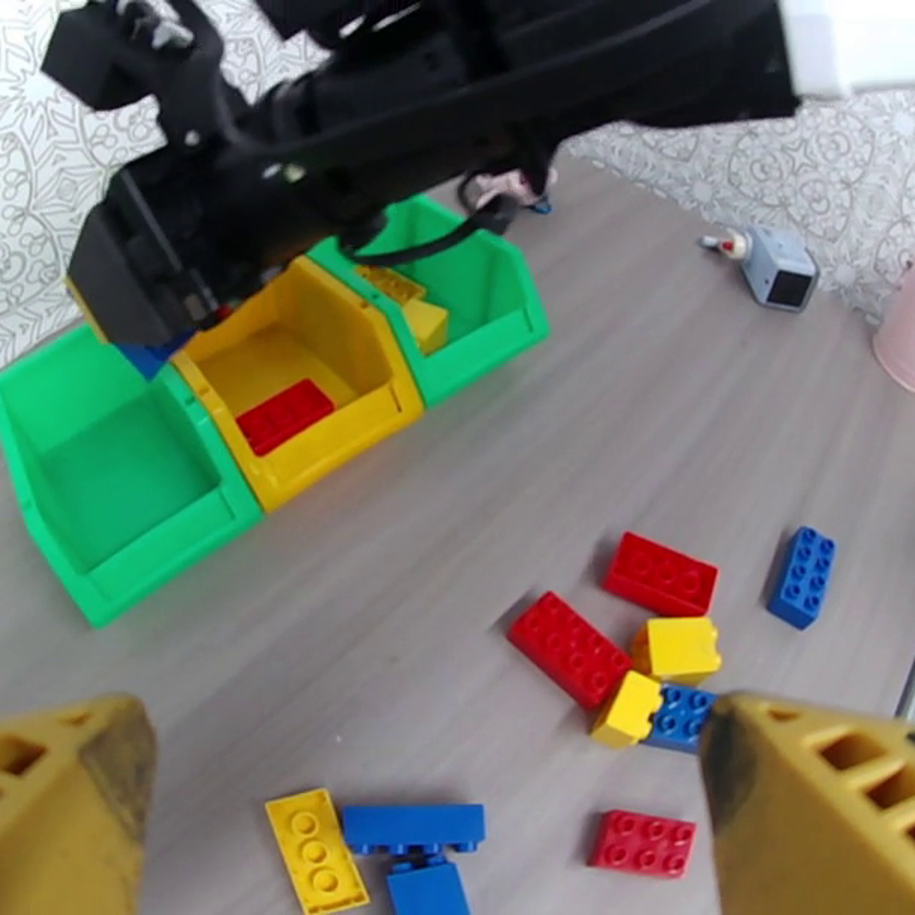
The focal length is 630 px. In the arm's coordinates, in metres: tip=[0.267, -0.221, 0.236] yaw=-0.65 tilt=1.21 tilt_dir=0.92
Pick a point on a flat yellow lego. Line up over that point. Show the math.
Flat yellow lego: at (313, 851)
Going straight down, the gripper lands at: (410, 839)
Gap right in the picture ≈ -0.047 m
Gap up in the picture ≈ -0.007 m
Picture right, in the arm's axes = (cos(yaw), sin(yaw)) = (cos(-0.65), sin(-0.65)) = (0.796, -0.605)
Picture up, in the arm's axes = (-sin(yaw), cos(yaw)) = (0.605, 0.796)
Move = gap right * picture right + gap up * picture up = -0.047 * (0.796, -0.605) + (-0.007) * (0.605, 0.796) = (-0.042, 0.023) m
Target = tip + move = (0.267, -0.221) + (-0.042, 0.023) = (0.225, -0.198) m
Distance to move = sqrt((-0.042)^2 + 0.023^2) = 0.048 m
Lined up before the move (within 0.02 m)? 0.048 >= 0.02, so no
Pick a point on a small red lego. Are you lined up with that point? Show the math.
Small red lego: at (641, 843)
Going straight down, the gripper lands at: (410, 839)
Gap right in the picture ≈ 0.113 m
Gap up in the picture ≈ -0.011 m
Picture right, in the arm's axes = (cos(yaw), sin(yaw)) = (cos(-0.65), sin(-0.65)) = (0.796, -0.605)
Picture up, in the arm's axes = (-sin(yaw), cos(yaw)) = (0.605, 0.796)
Move = gap right * picture right + gap up * picture up = 0.113 * (0.796, -0.605) + (-0.011) * (0.605, 0.796) = (0.083, -0.077) m
Target = tip + move = (0.267, -0.221) + (0.083, -0.077) = (0.350, -0.298) m
Distance to move = sqrt(0.083^2 + (-0.077)^2) = 0.113 m
Lined up (within 0.02 m)? 0.113 >= 0.02, so no
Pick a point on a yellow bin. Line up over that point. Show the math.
Yellow bin: at (333, 452)
Going straight down, the gripper lands at: (410, 839)
Gap right in the picture ≈ -0.046 m
Gap up in the picture ≈ 0.215 m
Picture right, in the arm's axes = (cos(yaw), sin(yaw)) = (cos(-0.65), sin(-0.65)) = (0.796, -0.605)
Picture up, in the arm's axes = (-sin(yaw), cos(yaw)) = (0.605, 0.796)
Move = gap right * picture right + gap up * picture up = -0.046 * (0.796, -0.605) + 0.215 * (0.605, 0.796) = (0.093, 0.199) m
Target = tip + move = (0.267, -0.221) + (0.093, 0.199) = (0.360, -0.022) m
Distance to move = sqrt(0.093^2 + 0.199^2) = 0.220 m
Lined up before the move (within 0.02 m)? 0.220 >= 0.02, so no
